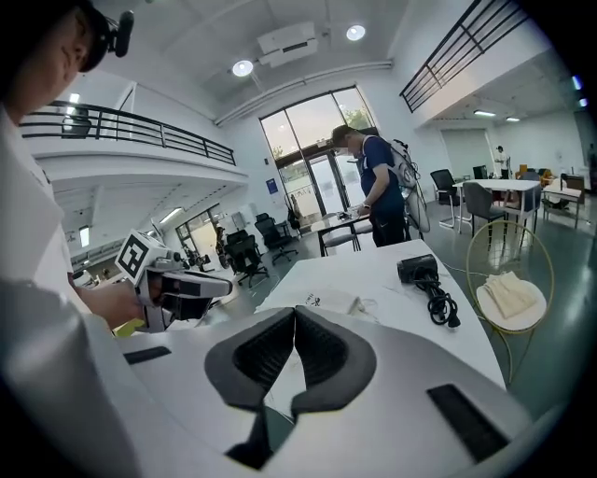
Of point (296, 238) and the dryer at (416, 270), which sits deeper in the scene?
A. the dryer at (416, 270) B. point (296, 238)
B. point (296, 238)
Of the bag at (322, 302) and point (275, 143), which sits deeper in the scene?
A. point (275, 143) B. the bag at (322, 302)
A. point (275, 143)
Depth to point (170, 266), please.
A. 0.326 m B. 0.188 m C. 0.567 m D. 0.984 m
B. 0.188 m
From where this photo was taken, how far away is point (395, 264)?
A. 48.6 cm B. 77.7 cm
A. 48.6 cm
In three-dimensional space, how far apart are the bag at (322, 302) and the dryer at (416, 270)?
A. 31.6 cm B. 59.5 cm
A. 31.6 cm
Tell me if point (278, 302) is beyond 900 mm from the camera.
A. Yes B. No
B. No
